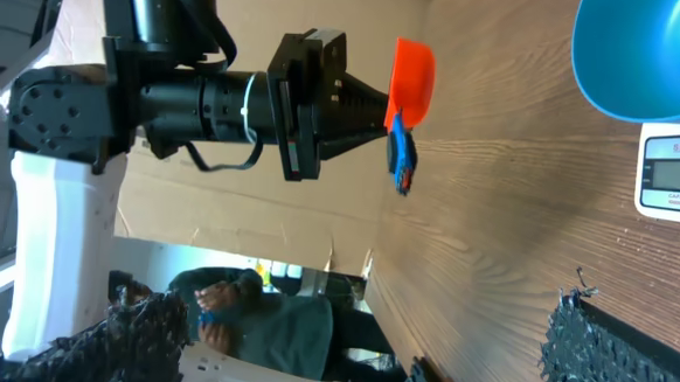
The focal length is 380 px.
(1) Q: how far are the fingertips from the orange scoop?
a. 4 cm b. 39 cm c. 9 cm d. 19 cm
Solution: d
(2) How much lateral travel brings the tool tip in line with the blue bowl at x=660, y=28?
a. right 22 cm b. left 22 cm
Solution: a
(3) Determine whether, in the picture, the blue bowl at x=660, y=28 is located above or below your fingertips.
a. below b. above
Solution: b
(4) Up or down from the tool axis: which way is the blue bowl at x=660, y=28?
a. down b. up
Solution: b
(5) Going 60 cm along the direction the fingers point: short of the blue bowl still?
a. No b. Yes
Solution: a
